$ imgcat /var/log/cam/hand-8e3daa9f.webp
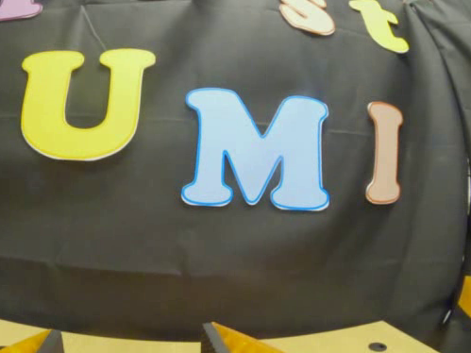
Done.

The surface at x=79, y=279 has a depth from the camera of 60.6 centimeters.
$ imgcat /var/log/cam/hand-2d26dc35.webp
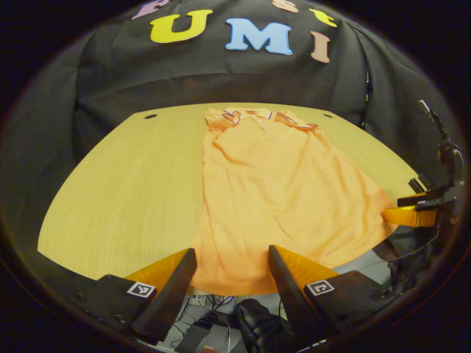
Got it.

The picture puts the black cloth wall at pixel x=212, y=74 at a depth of 64.3 centimeters.
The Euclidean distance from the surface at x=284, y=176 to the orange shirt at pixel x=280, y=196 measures 5.2 centimeters.
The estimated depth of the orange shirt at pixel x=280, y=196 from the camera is 22.9 centimeters.
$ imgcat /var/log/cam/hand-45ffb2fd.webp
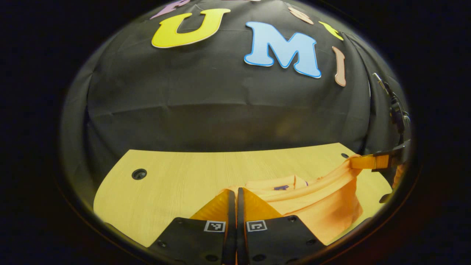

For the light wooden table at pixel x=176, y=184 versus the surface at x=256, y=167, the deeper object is the surface at x=256, y=167.
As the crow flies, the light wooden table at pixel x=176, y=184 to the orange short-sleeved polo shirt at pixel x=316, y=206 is 35.0 centimeters.
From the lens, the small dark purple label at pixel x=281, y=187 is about 25.9 centimeters away.
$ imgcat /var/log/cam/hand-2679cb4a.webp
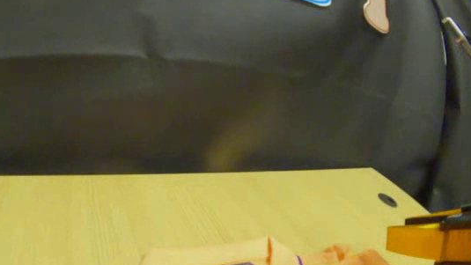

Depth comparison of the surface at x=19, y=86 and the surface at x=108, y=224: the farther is the surface at x=19, y=86.
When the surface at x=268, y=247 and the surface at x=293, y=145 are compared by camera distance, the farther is the surface at x=293, y=145.
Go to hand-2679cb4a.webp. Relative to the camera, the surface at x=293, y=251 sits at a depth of 30.8 centimeters.
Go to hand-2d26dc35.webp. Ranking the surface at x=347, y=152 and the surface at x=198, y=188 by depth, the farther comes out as the surface at x=347, y=152.
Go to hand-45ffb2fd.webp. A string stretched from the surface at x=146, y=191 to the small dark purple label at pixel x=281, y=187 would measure 34.5 centimeters.
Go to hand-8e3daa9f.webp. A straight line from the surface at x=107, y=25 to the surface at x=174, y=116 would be 37.6 centimeters long.
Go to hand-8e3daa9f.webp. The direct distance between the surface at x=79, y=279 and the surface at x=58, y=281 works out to 5.5 centimeters.
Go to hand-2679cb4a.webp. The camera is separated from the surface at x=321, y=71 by 55.6 centimeters.
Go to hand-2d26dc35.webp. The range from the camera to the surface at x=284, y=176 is 26.5 centimeters.
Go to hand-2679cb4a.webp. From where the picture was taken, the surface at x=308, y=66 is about 53.3 centimeters away.
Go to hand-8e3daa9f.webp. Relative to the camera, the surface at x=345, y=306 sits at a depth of 79.6 centimeters.
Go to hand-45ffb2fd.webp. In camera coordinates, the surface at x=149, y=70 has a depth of 29.8 centimeters.
